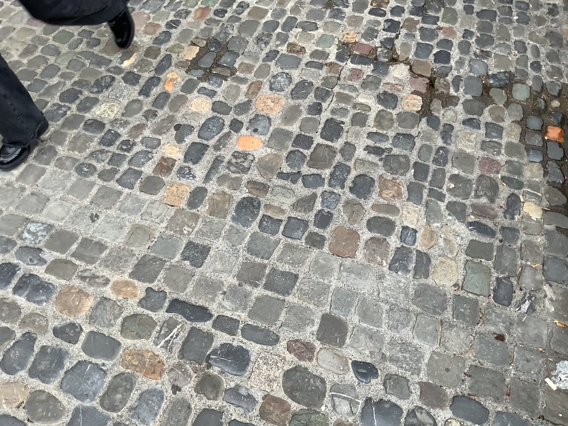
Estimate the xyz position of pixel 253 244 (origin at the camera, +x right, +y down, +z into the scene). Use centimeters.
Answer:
(-9, 11, 164)

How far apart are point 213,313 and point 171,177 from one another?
594 millimetres

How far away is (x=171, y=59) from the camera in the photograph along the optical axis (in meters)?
2.22

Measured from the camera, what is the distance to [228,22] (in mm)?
2391

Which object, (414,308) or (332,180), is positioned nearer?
(414,308)

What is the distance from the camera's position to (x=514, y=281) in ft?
5.17

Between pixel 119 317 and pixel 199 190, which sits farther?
pixel 199 190

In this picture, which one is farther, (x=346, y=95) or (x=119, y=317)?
(x=346, y=95)

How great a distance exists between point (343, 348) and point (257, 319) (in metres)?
0.28

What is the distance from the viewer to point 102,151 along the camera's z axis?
74.3 inches

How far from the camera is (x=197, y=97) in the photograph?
2064 millimetres

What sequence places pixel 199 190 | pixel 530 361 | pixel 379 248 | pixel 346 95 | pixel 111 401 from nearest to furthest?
pixel 111 401, pixel 530 361, pixel 379 248, pixel 199 190, pixel 346 95

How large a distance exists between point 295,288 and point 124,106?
112 cm

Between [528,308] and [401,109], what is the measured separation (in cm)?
96

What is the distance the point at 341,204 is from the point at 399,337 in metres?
0.52

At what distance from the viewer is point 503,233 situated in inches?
66.0

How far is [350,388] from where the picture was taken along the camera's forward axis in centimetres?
135

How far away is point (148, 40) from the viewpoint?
2.31 metres

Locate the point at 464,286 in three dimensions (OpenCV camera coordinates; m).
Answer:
(0.61, 0.24, 1.56)

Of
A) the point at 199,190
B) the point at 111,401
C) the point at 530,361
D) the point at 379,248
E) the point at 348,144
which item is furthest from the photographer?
the point at 348,144

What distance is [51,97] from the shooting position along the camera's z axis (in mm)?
2057

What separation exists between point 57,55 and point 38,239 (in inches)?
41.2

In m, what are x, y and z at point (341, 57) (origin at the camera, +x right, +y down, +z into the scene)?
(0.30, -0.74, 2.24)
